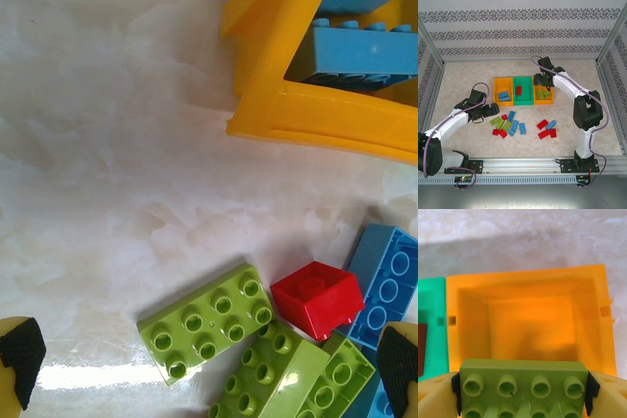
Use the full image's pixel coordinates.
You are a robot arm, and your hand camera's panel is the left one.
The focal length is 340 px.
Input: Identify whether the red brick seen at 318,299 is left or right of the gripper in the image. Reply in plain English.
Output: Right, I think.
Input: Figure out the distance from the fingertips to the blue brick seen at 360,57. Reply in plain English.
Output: That's about 13.8 cm.
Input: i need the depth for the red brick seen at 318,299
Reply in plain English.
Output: Close to 15.8 cm.
